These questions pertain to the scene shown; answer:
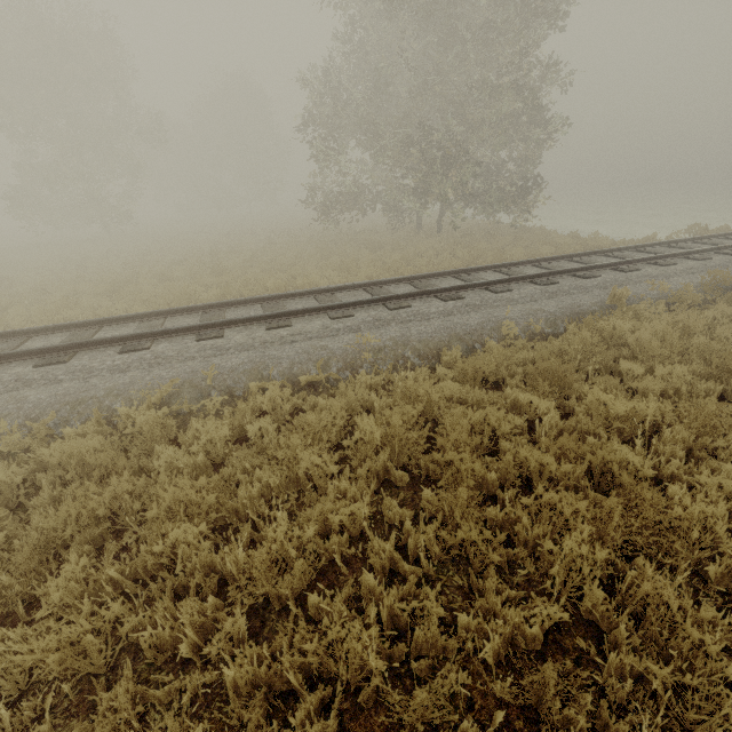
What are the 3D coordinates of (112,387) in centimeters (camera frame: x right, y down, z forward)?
(-425, 36, 614)

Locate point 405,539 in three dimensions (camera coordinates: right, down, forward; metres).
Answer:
(0.41, 1.81, 3.82)

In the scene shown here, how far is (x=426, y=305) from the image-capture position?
8547mm

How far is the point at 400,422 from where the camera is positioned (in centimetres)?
451

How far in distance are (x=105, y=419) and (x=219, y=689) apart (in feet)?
14.7

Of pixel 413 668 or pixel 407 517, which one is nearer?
pixel 413 668

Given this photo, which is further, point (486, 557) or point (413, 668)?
point (486, 557)

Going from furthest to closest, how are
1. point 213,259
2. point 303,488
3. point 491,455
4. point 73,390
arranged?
point 213,259 > point 73,390 > point 491,455 > point 303,488

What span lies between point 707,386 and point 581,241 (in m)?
12.2

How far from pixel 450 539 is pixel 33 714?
3423 mm

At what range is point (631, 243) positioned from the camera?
15.7 metres

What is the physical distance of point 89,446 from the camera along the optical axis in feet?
15.4

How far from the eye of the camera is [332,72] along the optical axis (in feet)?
53.0

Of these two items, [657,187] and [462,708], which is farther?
[657,187]

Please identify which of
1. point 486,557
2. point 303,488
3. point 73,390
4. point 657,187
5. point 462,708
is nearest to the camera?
point 462,708

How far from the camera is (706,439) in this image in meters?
4.32

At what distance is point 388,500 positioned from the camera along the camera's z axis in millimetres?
4230

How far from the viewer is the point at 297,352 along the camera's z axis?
6953mm

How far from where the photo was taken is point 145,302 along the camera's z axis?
12039 millimetres
